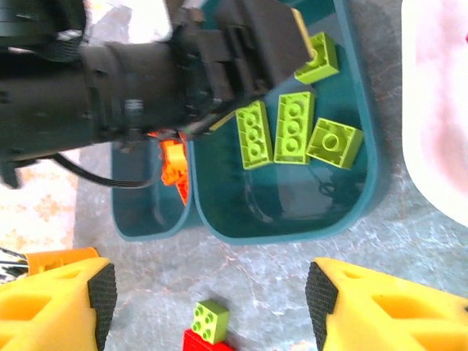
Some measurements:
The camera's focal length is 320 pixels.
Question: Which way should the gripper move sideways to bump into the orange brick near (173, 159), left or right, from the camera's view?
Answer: left

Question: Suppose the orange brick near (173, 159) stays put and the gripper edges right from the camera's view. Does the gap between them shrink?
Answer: no

